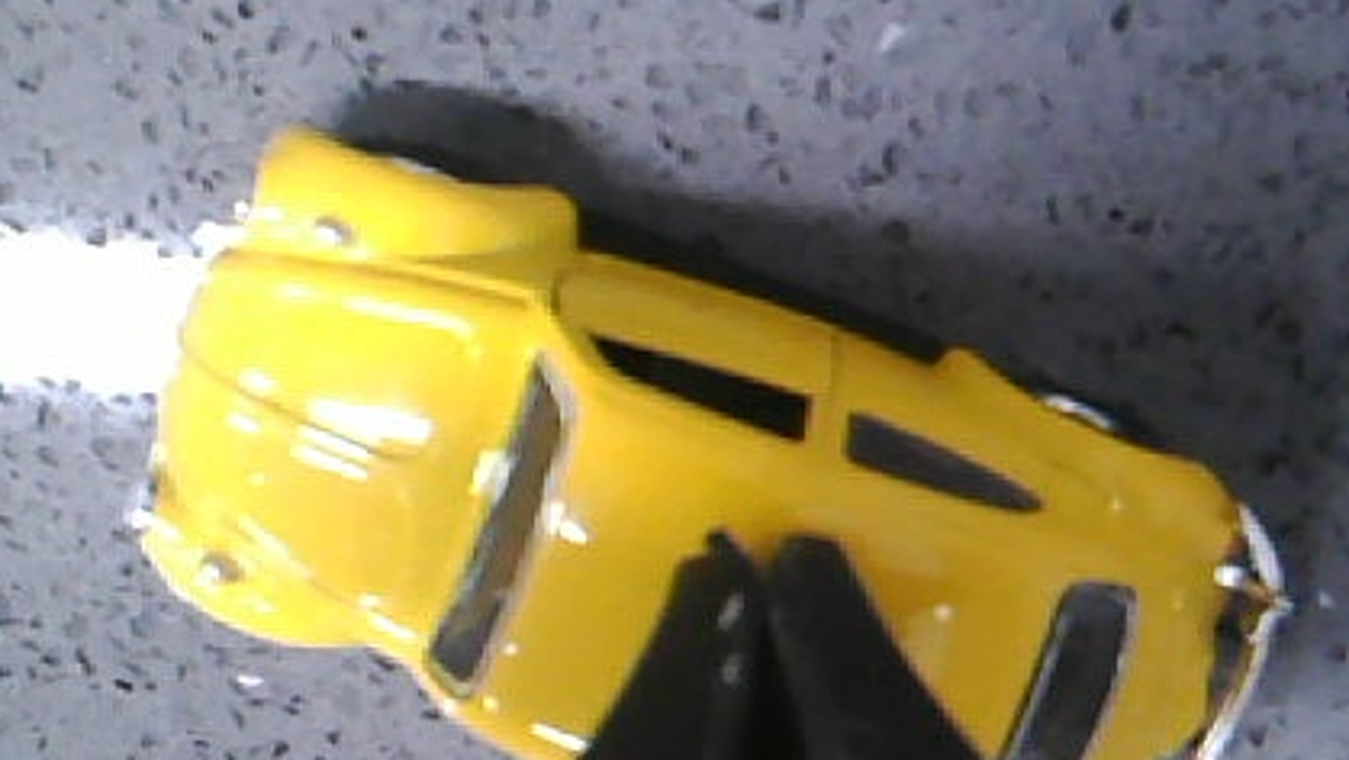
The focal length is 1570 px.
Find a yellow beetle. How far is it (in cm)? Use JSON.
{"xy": [455, 429], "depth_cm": 13.5}
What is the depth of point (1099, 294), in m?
0.162
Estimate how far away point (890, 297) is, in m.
0.162
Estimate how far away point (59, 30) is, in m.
0.159
